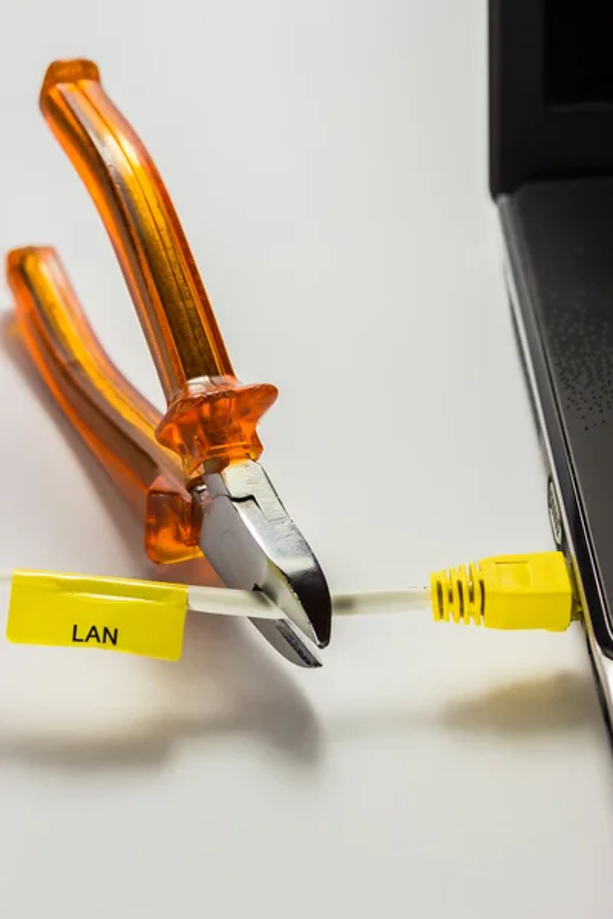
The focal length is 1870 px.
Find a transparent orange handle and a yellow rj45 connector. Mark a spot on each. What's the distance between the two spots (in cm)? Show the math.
Transparent orange handle: pixel (157, 274), depth ≈ 35.5 cm
Yellow rj45 connector: pixel (508, 593), depth ≈ 32.7 cm
Offset across the image ≈ 8.7 cm
Depth offset = 35.5 - 32.7 = 2.8 cm
Straight-line distance = √(offset across the image² + depth offset²) = √(8.7² + 2.8²) = 9.1 cm
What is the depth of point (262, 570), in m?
0.320
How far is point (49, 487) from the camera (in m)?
0.382
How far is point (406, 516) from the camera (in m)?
0.372
